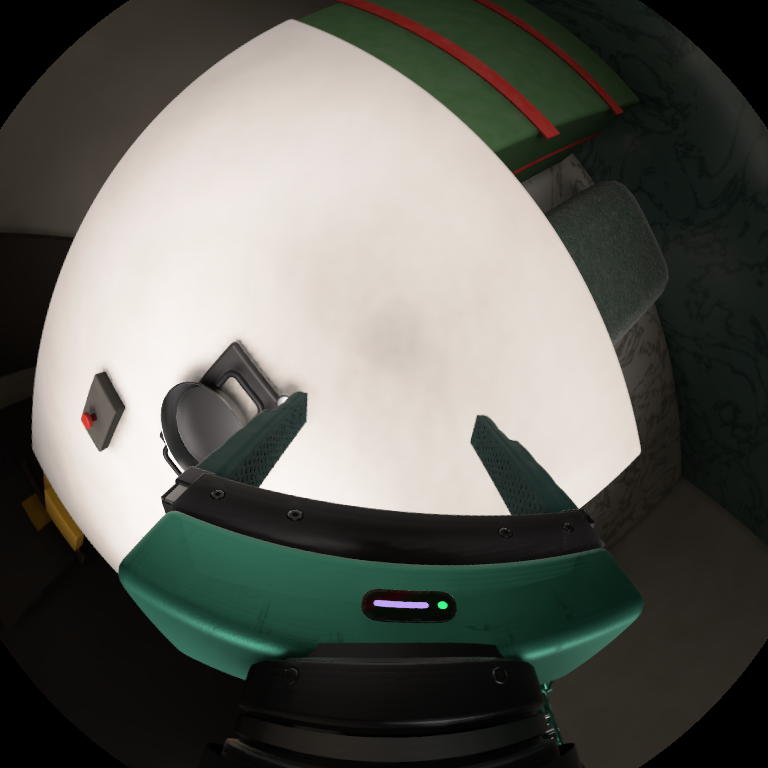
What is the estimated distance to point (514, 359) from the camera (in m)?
0.349

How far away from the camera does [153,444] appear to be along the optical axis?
406mm

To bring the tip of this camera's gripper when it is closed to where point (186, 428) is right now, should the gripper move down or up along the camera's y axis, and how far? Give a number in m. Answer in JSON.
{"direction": "down", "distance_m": 0.045}

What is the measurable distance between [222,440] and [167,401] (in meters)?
0.107

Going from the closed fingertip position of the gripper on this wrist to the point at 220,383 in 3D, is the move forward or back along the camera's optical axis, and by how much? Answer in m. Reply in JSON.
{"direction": "forward", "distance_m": 0.118}

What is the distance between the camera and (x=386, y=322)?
34.3 cm

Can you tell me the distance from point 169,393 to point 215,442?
0.104 m

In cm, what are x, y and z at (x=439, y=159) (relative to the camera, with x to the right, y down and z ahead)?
(7.5, -30.3, 28.4)

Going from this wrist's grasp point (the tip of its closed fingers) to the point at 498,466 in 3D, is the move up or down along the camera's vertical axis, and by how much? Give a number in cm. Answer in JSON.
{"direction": "down", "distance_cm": 2.2}

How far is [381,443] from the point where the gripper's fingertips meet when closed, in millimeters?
187

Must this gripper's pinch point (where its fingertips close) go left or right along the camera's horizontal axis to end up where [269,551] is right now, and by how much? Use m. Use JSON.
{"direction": "left", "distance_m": 0.031}

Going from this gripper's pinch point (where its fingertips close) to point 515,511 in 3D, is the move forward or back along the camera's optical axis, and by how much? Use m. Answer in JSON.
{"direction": "back", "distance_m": 0.087}

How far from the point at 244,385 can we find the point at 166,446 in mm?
213

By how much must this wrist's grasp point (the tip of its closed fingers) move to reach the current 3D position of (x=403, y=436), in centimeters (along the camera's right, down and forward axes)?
(2.2, 4.7, 17.4)

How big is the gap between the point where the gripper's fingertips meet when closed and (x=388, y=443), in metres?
0.186

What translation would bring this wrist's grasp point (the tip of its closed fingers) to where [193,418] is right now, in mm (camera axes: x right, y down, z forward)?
(-300, 27, 151)

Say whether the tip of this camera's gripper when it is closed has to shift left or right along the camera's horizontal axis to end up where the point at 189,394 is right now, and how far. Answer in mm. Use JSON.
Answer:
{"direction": "left", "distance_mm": 299}

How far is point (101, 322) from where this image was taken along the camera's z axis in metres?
0.347

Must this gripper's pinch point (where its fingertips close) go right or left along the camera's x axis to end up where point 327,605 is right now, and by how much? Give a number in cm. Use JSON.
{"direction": "left", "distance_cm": 1.6}

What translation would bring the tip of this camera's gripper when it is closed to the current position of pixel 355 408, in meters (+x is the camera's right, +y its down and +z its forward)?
(-0.044, 0.007, 0.166)
